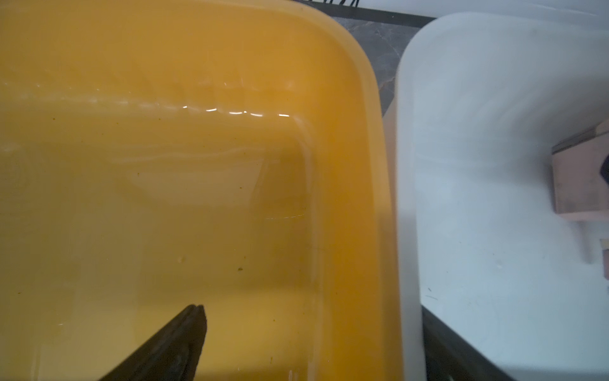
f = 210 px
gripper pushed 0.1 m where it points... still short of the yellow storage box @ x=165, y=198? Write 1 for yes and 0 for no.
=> 0
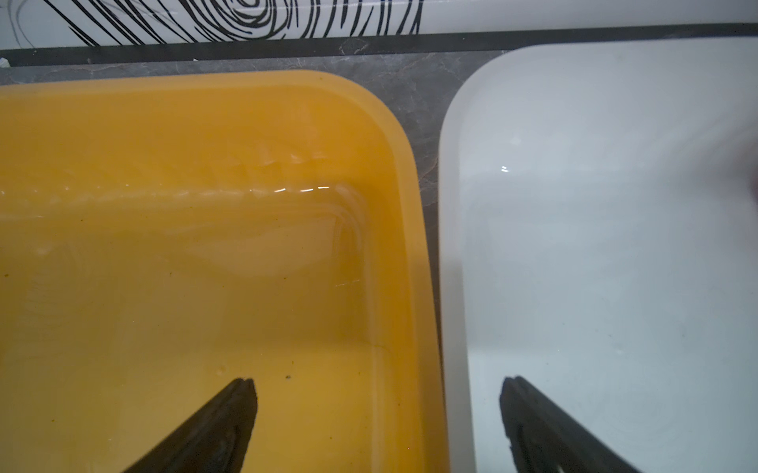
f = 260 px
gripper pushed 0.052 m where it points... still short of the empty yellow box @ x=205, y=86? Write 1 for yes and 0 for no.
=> 1
